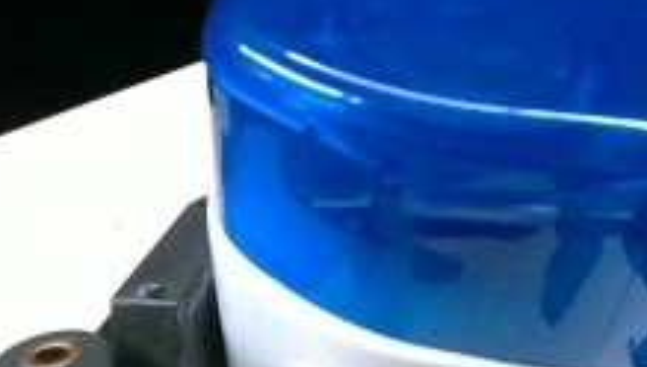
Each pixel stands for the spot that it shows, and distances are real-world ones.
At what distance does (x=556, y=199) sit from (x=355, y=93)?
0.019m

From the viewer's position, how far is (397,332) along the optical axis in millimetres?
60

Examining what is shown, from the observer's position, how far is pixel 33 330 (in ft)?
1.061

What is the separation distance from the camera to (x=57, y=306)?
0.332 m

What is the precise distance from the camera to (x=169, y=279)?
0.250 feet

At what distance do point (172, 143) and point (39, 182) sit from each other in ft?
0.261

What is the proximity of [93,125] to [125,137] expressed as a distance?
27 millimetres

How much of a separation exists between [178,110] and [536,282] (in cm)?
40.4

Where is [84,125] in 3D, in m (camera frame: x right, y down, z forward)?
(-0.154, -0.038, 0.431)

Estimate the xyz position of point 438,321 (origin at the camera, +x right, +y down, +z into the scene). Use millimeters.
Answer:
(11, 13, 59)

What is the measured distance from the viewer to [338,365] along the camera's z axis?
0.064 metres

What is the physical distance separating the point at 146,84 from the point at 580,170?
0.441 m

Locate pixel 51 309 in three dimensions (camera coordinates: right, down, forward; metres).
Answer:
(-0.134, 0.063, 0.331)

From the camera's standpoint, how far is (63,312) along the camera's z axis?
0.330 meters

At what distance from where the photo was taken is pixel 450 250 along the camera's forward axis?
5.5 cm

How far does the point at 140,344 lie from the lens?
0.073m

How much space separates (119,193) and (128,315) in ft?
1.078

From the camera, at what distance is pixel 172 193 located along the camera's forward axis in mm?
384
